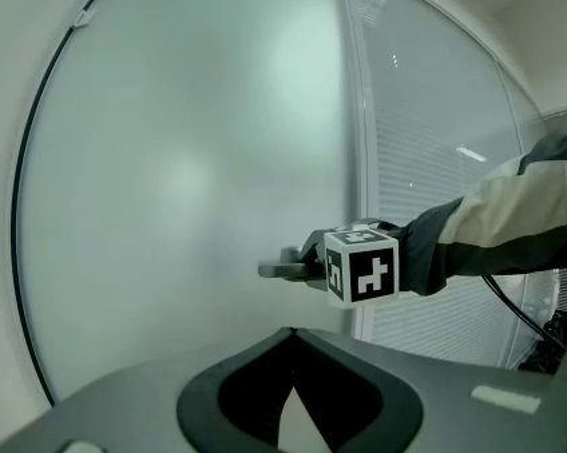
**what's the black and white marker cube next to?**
the gloved or dark-covered hand at the end of the sleeve

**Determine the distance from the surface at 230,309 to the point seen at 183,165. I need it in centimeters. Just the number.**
30.2

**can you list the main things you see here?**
frosted panel, blinds, sleeved arm, marker cube, black gripper

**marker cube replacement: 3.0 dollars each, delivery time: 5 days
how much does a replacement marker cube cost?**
a replacement marker cube costs 3.0 dollars.

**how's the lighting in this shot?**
fairly bright, with a greenish tint and soft glare

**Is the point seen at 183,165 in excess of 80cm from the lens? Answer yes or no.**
no

